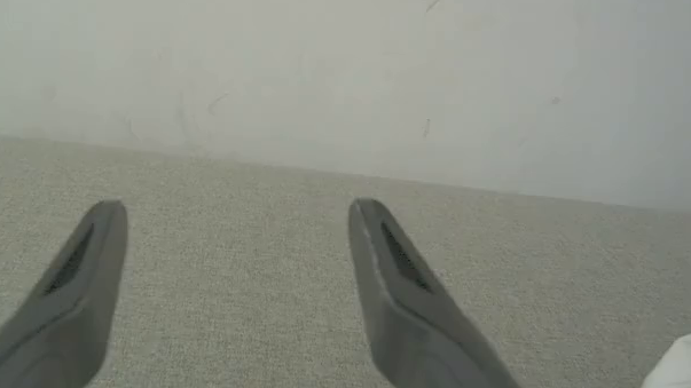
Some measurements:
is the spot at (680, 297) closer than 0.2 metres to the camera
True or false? false
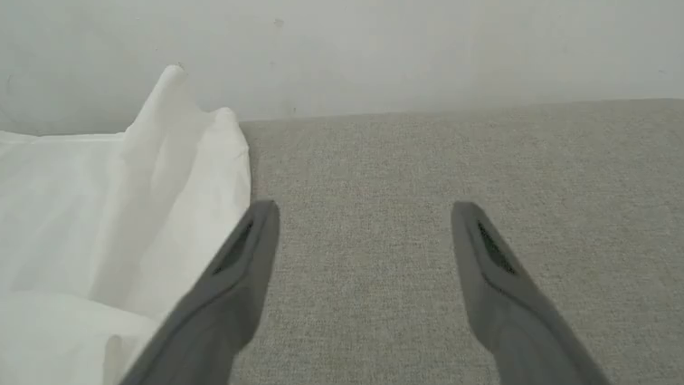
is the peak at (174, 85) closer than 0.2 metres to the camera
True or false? false
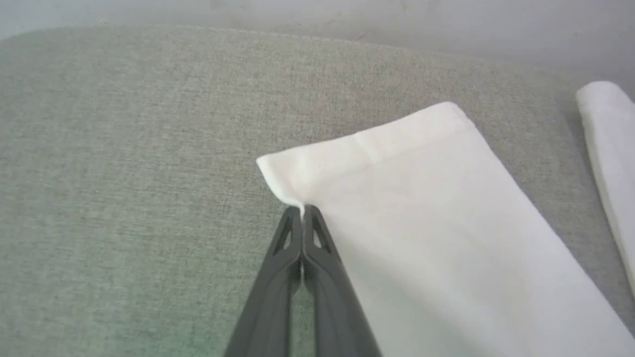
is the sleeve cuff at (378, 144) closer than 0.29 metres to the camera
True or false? true
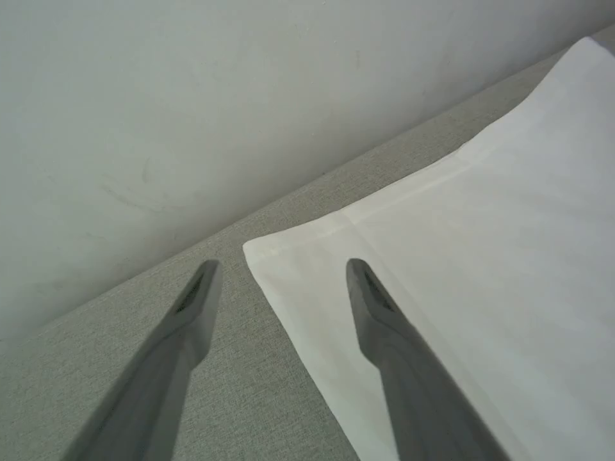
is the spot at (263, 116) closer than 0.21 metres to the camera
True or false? false
